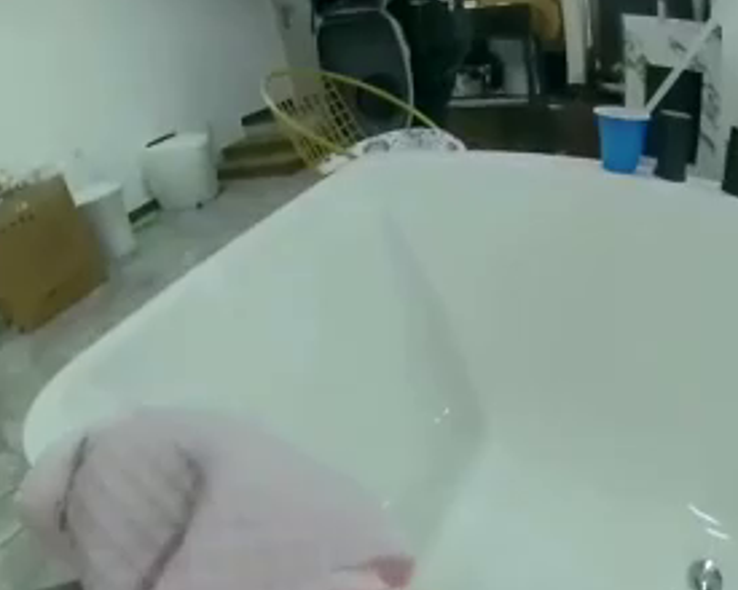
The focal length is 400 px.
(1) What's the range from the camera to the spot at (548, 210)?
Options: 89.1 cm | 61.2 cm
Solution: 61.2 cm
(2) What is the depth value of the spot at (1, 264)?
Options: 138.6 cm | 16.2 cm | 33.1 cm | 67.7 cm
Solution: 138.6 cm
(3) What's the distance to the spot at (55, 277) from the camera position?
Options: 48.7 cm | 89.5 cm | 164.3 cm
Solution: 164.3 cm
